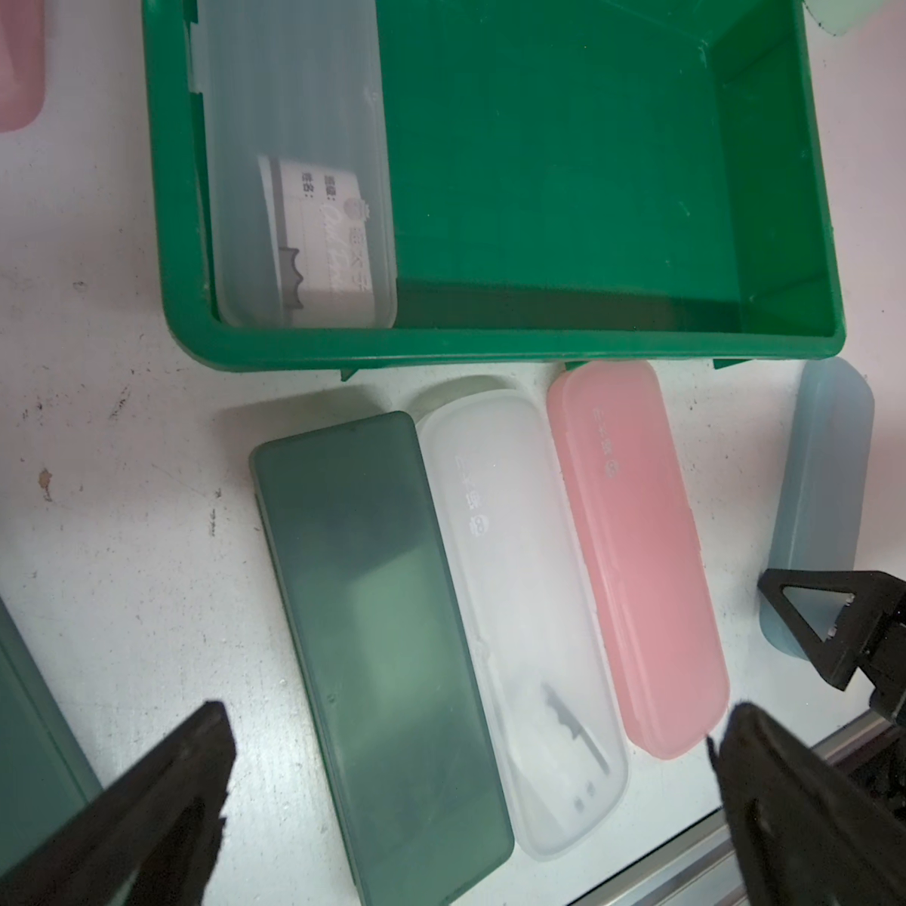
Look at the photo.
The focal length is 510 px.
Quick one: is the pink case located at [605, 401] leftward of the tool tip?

Nope.

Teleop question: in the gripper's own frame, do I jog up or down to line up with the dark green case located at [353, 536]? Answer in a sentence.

For pointing at the dark green case located at [353, 536], the required vertical shift in the gripper frame is down.

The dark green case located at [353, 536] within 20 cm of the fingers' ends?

Yep.

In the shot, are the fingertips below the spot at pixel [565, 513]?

Yep.

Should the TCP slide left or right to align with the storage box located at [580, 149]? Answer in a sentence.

To reach the storage box located at [580, 149], the hand has to go right.

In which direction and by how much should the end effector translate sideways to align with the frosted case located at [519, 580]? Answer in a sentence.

The lateral move that lines the hand up with the frosted case located at [519, 580] is 2.3 cm right.

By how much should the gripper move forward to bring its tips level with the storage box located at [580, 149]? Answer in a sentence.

The approach depth from the fingertips to the storage box located at [580, 149] is about 28.7 cm.

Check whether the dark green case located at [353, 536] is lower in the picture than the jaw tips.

Nope.

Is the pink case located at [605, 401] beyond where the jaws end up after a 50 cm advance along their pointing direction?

Nope.

